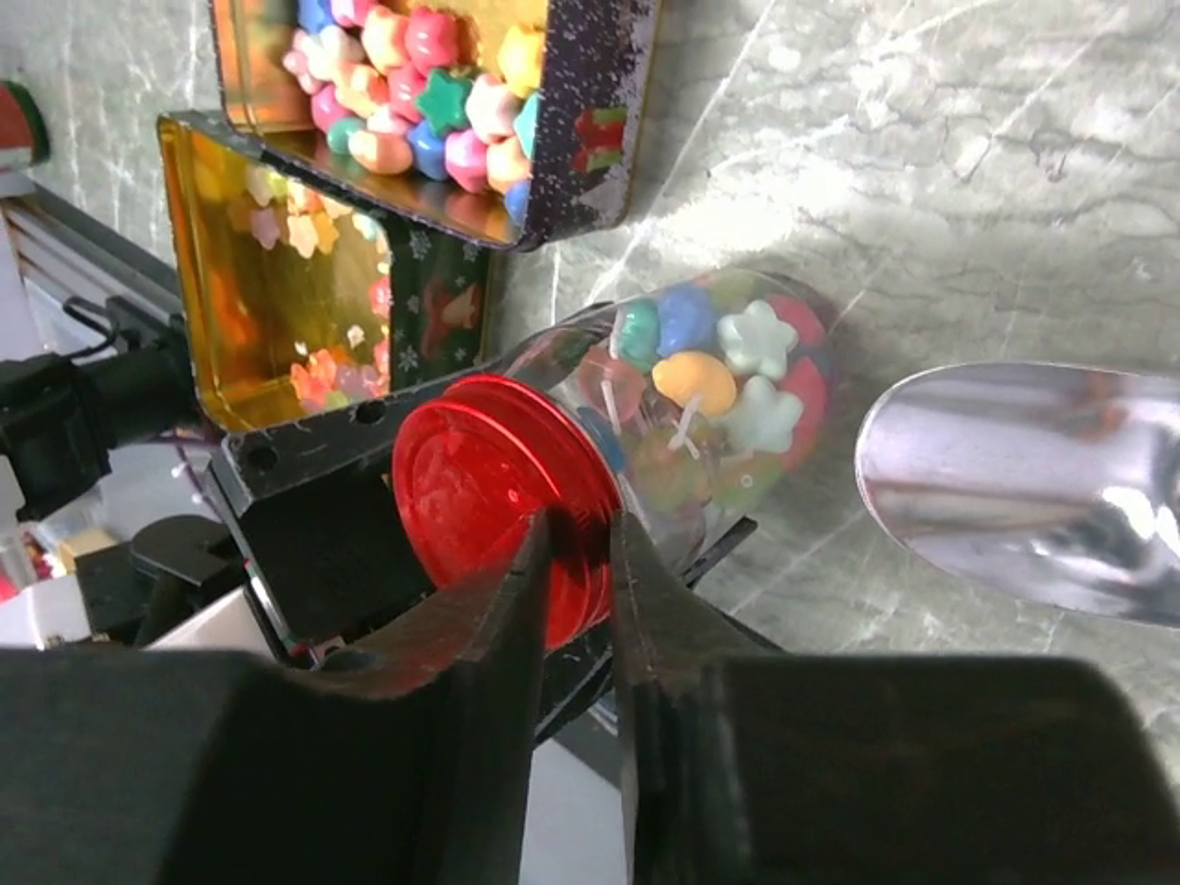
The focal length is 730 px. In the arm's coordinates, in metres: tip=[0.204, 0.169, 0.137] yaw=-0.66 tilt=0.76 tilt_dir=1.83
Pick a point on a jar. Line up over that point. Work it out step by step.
Jar: pixel (673, 401)
Spot straight below the gripper: (659, 473)
Gap right in the picture ≈ -0.006 m
Gap up in the picture ≈ 0.012 m
Picture right, in the arm's axes = (cos(yaw), sin(yaw)) = (cos(-0.66), sin(-0.66)) = (0.790, -0.613)
Picture up, in the arm's axes = (-sin(yaw), cos(yaw)) = (0.613, 0.790)
Move = gap right · picture right + gap up · picture up = -0.006 · (0.790, -0.613) + 0.012 · (0.613, 0.790) = (0.003, 0.013) m
Target = tip + move = (0.204, 0.169) + (0.003, 0.013) = (0.207, 0.182) m
Distance to move = √(0.003² + 0.013²) = 0.013 m
Lined up before moving (within 0.02 m)? 0.013 < 0.02, so yes
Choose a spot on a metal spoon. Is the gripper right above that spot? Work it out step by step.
Metal spoon: pixel (1022, 474)
Spot straight below the gripper: (659, 473)
Gap right in the picture ≈ 0.069 m
Gap up in the picture ≈ 0.004 m
Picture right, in the arm's axes = (cos(yaw), sin(yaw)) = (cos(-0.66), sin(-0.66)) = (0.790, -0.613)
Picture up, in the arm's axes = (-sin(yaw), cos(yaw)) = (0.613, 0.790)
Move = gap right · picture right + gap up · picture up = 0.069 · (0.790, -0.613) + 0.004 · (0.613, 0.790) = (0.057, -0.039) m
Target = tip + move = (0.204, 0.169) + (0.057, -0.039) = (0.261, 0.130) m
Distance to move = √(0.057² + (-0.039)²) = 0.069 m
Lined up (within 0.02 m)? 0.069 ≥ 0.02, so no
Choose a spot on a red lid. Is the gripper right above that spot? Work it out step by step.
Red lid: pixel (485, 456)
Spot straight below the gripper: (659, 473)
Gap right in the picture ≈ -0.026 m
Gap up in the picture ≈ 0.009 m
Picture right, in the arm's axes = (cos(yaw), sin(yaw)) = (cos(-0.66), sin(-0.66)) = (0.790, -0.613)
Picture up, in the arm's axes = (-sin(yaw), cos(yaw)) = (0.613, 0.790)
Move = gap right · picture right + gap up · picture up = -0.026 · (0.790, -0.613) + 0.009 · (0.613, 0.790) = (-0.015, 0.023) m
Target = tip + move = (0.204, 0.169) + (-0.015, 0.023) = (0.189, 0.192) m
Distance to move = √((-0.015)² + 0.023²) = 0.027 m
Lined up (within 0.02 m)? 0.027 ≥ 0.02, so no
